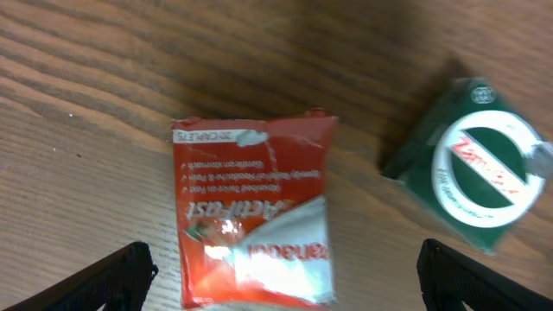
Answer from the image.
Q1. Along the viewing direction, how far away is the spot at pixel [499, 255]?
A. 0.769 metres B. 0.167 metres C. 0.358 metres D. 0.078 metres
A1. B

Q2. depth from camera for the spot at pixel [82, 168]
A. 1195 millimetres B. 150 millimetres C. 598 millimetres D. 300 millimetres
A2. B

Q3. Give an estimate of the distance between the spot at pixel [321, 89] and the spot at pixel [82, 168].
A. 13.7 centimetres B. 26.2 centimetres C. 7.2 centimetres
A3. A

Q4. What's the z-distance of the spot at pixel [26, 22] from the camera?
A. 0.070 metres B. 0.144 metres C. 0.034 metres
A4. B

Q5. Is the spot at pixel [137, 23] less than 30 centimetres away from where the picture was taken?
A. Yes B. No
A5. A

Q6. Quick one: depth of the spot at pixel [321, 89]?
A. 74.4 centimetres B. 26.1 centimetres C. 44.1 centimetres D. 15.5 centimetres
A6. D

